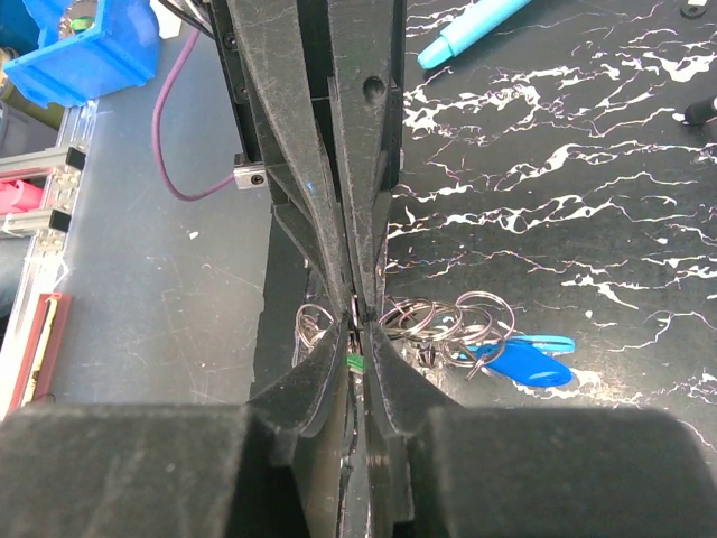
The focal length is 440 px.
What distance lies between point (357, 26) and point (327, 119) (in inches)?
1.41

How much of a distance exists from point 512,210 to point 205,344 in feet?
1.272

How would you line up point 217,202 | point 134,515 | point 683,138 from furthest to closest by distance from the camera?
point 217,202 > point 683,138 > point 134,515

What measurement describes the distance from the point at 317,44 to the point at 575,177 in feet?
1.155

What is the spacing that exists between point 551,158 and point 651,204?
10.0 cm

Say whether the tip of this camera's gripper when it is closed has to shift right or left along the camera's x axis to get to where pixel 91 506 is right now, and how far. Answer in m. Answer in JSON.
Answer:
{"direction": "left", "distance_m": 0.016}

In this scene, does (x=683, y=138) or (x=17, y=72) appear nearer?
(x=683, y=138)

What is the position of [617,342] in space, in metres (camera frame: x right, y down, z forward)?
(0.225, 0.060, 0.379)

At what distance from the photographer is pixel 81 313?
0.637 m

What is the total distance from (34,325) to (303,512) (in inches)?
28.33

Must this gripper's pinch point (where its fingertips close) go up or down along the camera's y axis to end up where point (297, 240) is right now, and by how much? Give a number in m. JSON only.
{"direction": "up", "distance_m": 0.034}

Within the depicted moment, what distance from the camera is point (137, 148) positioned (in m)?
0.681

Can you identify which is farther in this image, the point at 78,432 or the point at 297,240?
the point at 297,240

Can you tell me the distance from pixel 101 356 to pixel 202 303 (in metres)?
0.179

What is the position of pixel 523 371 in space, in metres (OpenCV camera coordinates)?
(0.150, 0.089, 0.399)

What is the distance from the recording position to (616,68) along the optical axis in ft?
1.436

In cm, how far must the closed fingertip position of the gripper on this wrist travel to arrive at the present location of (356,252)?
2.7

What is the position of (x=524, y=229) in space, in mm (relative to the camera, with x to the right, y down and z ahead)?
(164, -44, 432)

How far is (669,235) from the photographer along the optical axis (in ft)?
1.262

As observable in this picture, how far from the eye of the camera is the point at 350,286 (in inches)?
5.94

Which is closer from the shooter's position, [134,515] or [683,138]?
[134,515]

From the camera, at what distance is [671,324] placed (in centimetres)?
36.8

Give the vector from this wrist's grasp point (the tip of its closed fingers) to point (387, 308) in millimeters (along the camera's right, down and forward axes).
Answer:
(31, 17, 314)

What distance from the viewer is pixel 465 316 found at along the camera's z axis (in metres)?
0.433

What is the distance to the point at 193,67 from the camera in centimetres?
67.8

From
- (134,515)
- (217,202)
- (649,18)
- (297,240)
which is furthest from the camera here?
(217,202)

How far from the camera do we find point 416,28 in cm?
53.9
